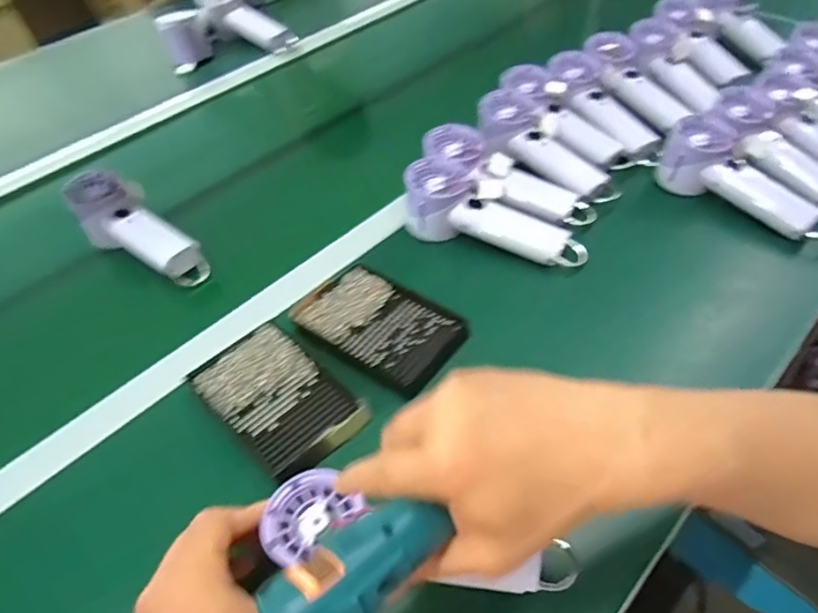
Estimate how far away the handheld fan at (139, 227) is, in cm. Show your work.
Opposite edges: (74, 177), (192, 287)
Physical span ≈ 17.2 cm
Span in the image = √((192 - 74)² + (287 - 177)²) = 161 px
Focal length ≈ 540 px
Depth = focal length × physical span / span in the image = 540 × 17.2 / 161 = 57.7 cm
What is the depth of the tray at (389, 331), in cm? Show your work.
Opposite edges: (318, 288), (442, 367)
Physical span ≈ 13.4 cm
Span in the image = √((442 - 318)² + (367 - 288)²) = 147 px
Depth = focal length × physical span / span in the image = 540 × 13.4 / 147 = 49.2 cm
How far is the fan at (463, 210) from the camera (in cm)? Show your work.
Opposite edges: (406, 211), (586, 249)
Physical span ≈ 18.9 cm
Span in the image = √((586 - 406)² + (249 - 211)²) = 184 px
Depth = focal length × physical span / span in the image = 540 × 18.9 / 184 = 55.5 cm
